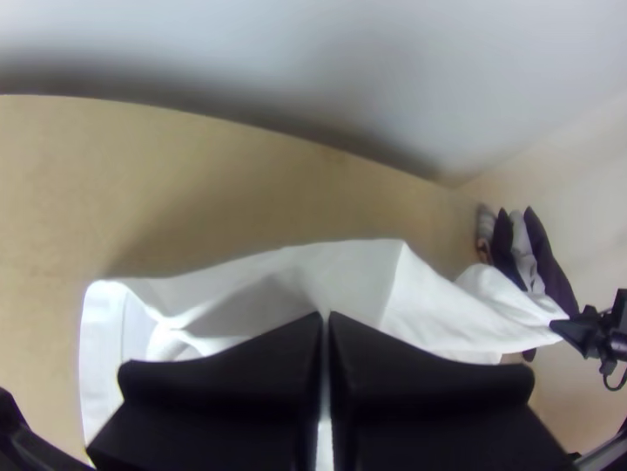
**How far off is the point at column 262, row 106 from the point at column 94, row 245? Use m.**
0.385

**How far would I have to move to get from the point at column 179, row 411 to the point at column 311, row 233 in a straight line? Use m.**
0.237

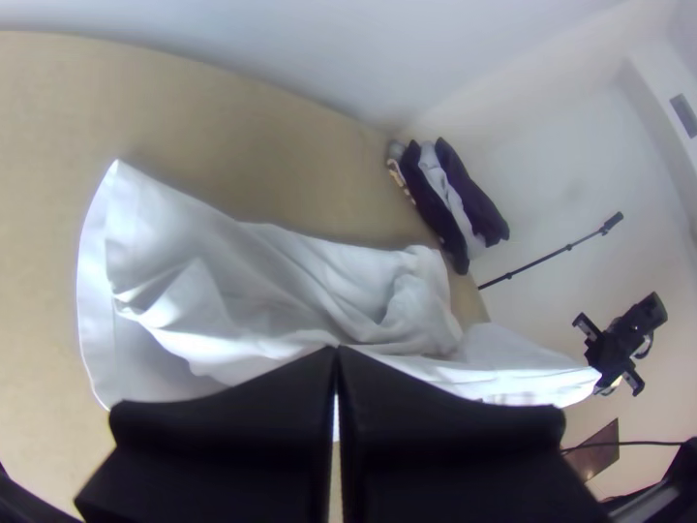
**How far off is the point at column 397, row 22 from the point at column 500, row 137? Use m.**
1.252

**How far would I have to move to get from the point at column 274, row 195 to the point at column 123, row 234 in a straight line? Use m.**
0.202

